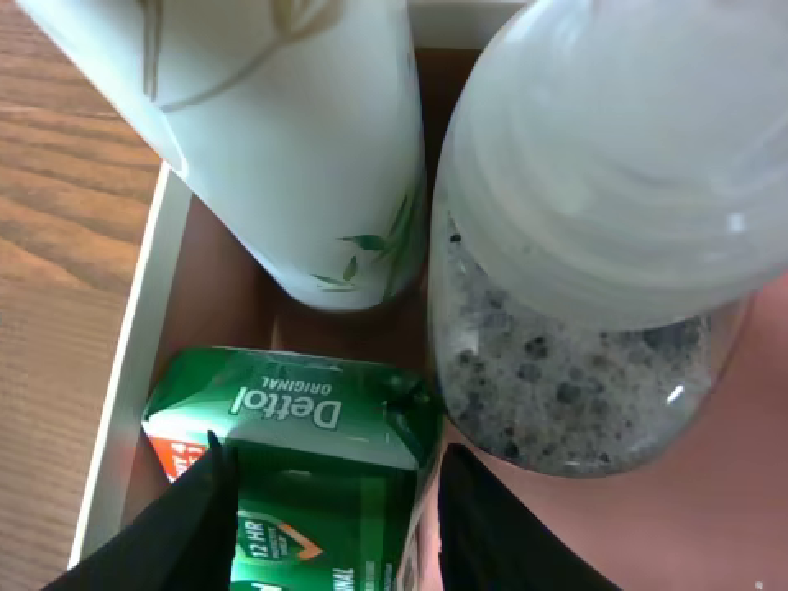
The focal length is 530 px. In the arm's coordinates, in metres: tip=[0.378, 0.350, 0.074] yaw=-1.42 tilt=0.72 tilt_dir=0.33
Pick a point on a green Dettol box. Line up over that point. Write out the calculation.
Green Dettol box: at (294, 417)
Where the gripper would land: (337, 488)
Error right in the image ~ -0.006 m
Error up in the image ~ 0.012 m
Image right, in the arm's axes = (cos(yaw), sin(yaw)) = (cos(-1.42), sin(-1.42)) = (0.150, -0.989)
Image up, in the arm's axes = (-sin(yaw), cos(yaw)) = (0.989, 0.150)
Move = error right * image right + error up * image up = -0.006 * (0.150, -0.989) + 0.012 * (0.989, 0.150) = (0.011, 0.008) m
New position = tip + move = (0.378, 0.350) + (0.011, 0.008) = (0.389, 0.358) m
Distance to move = sqrt(0.011**2 + 0.008**2) = 0.014 m
Lined up before the move (within 0.02 m)? 0.014 < 0.02, so yes
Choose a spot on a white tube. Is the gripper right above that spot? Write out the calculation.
White tube: at (278, 114)
Where the gripper would land: (337, 488)
Error right in the image ~ 0.001 m
Error up in the image ~ 0.042 m
Image right, in the arm's axes = (cos(yaw), sin(yaw)) = (cos(-1.42), sin(-1.42)) = (0.150, -0.989)
Image up, in the arm's axes = (-sin(yaw), cos(yaw)) = (0.989, 0.150)
Move = error right * image right + error up * image up = 0.001 * (0.150, -0.989) + 0.042 * (0.989, 0.150) = (0.042, 0.005) m
New position = tip + move = (0.378, 0.350) + (0.042, 0.005) = (0.420, 0.355) m
Distance to move = sqrt(0.042**2 + 0.005**2) = 0.042 m
Lined up (within 0.02 m)? 0.042 >= 0.02, so no
